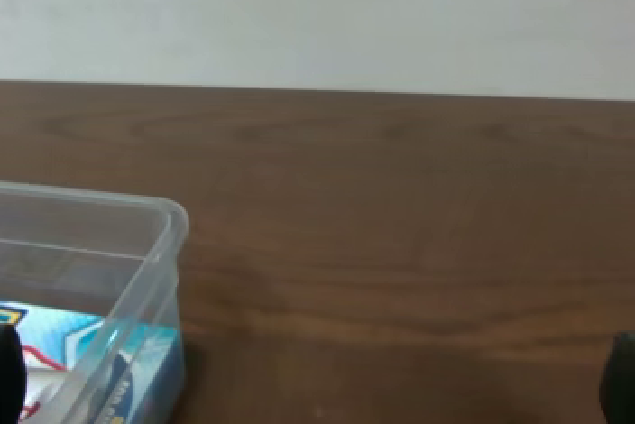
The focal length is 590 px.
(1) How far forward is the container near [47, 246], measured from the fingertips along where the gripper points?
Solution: Estimated 18.2 cm.
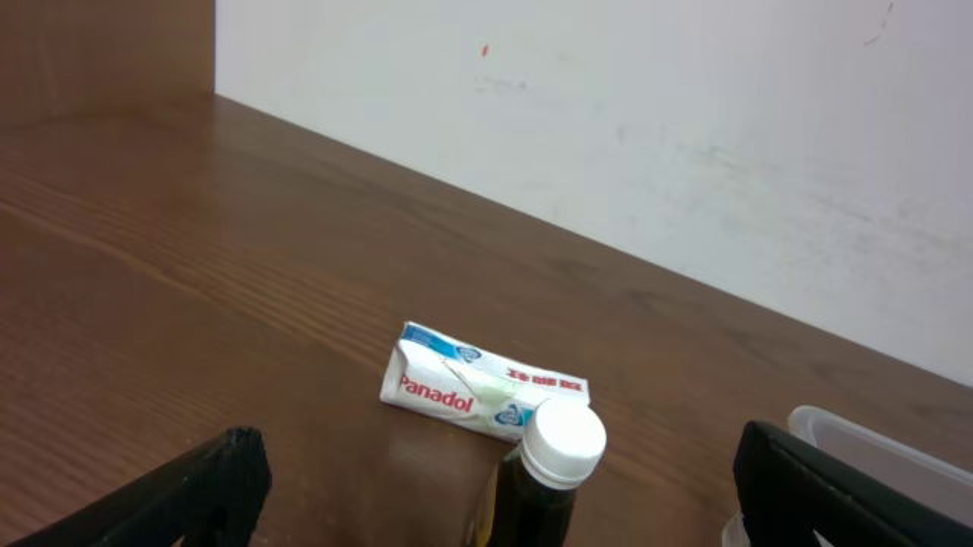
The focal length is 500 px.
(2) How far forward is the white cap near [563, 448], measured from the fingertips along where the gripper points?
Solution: Estimated 6.4 cm.
